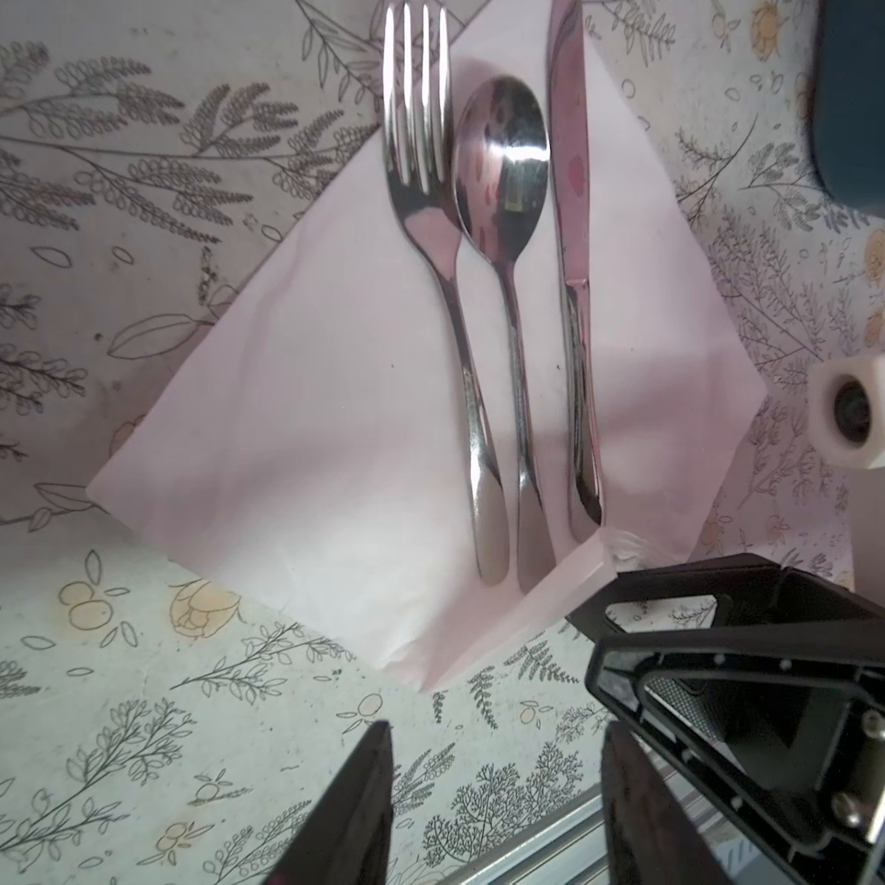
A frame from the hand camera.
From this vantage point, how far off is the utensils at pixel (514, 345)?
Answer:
Approx. 17.4 cm.
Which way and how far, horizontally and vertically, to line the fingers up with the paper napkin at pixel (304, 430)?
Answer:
5.6 cm to the left and 3.1 cm up.
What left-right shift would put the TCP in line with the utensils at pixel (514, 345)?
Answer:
0.7 cm to the right.
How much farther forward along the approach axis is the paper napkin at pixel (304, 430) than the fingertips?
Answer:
Approx. 7.3 cm.
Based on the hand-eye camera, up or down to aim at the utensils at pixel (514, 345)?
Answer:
Up.
